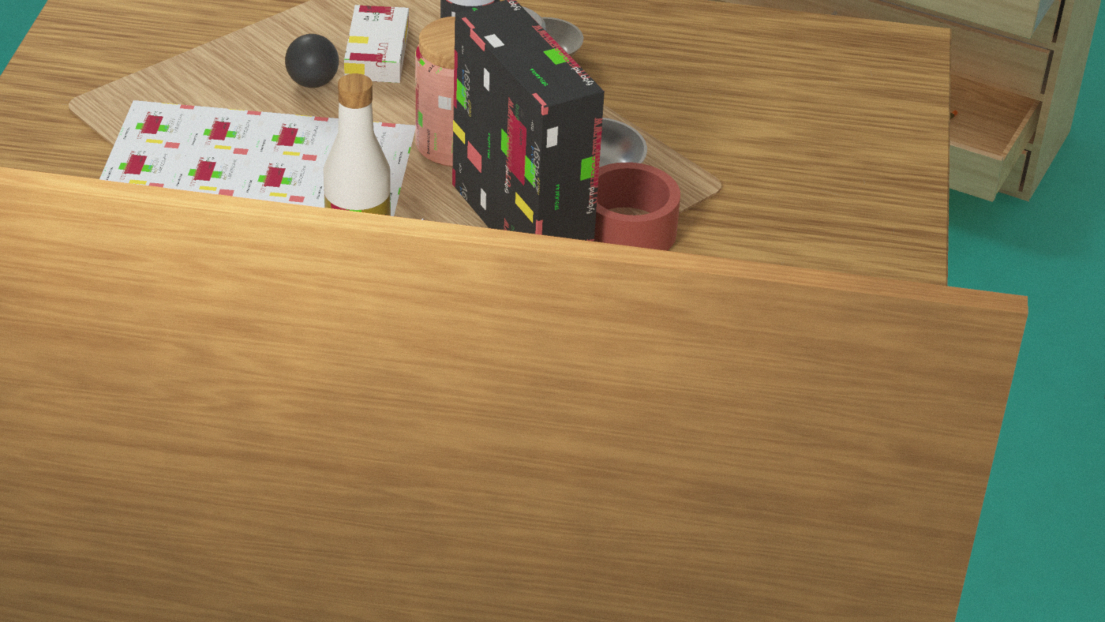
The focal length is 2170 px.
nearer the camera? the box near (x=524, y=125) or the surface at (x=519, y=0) the box near (x=524, y=125)
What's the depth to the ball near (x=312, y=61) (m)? 2.25 meters
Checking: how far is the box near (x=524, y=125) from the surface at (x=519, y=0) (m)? 0.51 meters
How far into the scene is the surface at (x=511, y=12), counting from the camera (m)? 2.05 meters
